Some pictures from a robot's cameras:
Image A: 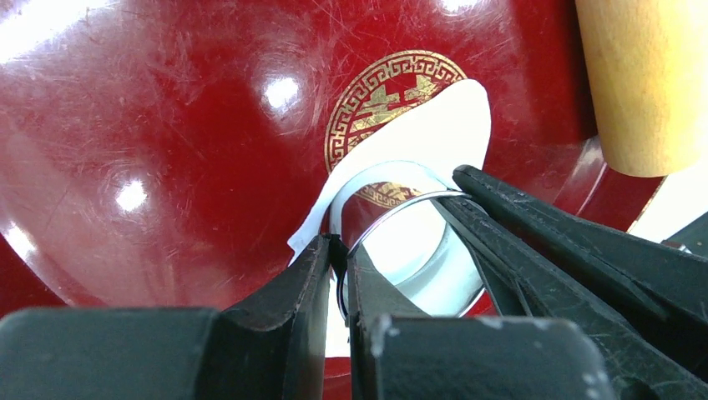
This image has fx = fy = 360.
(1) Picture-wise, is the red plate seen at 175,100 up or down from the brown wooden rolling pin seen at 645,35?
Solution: down
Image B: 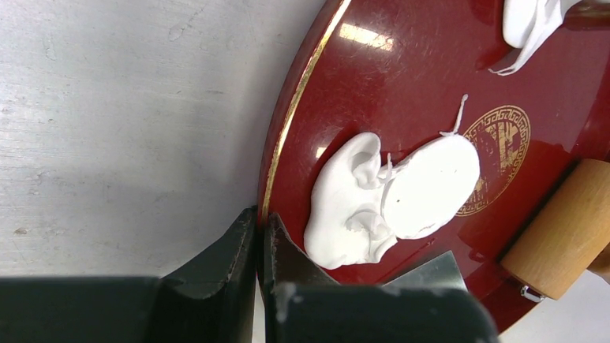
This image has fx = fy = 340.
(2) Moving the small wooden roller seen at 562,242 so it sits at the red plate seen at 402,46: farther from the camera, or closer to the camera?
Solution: closer
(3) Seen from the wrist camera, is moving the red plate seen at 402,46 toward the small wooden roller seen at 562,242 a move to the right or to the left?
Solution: right
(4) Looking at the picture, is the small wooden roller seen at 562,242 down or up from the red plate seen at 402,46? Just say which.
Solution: down
